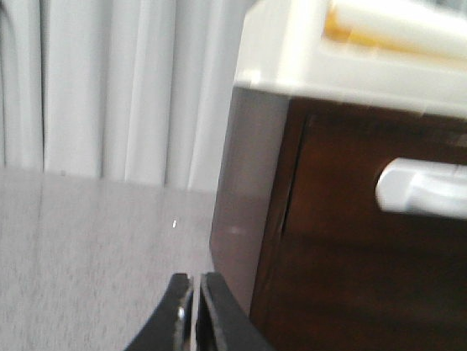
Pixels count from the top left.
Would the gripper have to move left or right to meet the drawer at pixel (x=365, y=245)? right
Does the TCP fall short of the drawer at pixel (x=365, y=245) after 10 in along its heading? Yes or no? no
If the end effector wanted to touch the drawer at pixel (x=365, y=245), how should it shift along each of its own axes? 4.7 in right, 2.7 in down, 6.2 in forward
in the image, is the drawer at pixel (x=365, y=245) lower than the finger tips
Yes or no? no
